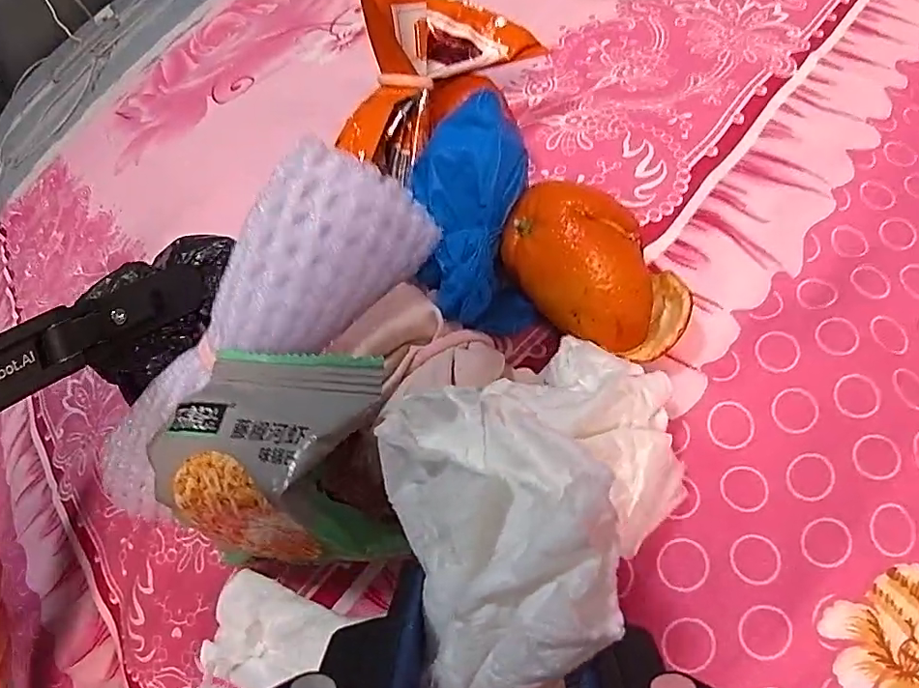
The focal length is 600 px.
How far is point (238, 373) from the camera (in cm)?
15.3
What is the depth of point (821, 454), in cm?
15.2
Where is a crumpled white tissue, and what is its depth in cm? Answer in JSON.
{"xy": [527, 531], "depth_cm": 8.9}
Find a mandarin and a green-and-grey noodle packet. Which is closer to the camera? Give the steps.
Mandarin: pixel (575, 268), depth ≈ 17.2 cm
Green-and-grey noodle packet: pixel (257, 464), depth ≈ 13.5 cm
Comparison: 13.5 < 17.2
Answer: green-and-grey noodle packet
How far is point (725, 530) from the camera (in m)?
0.15
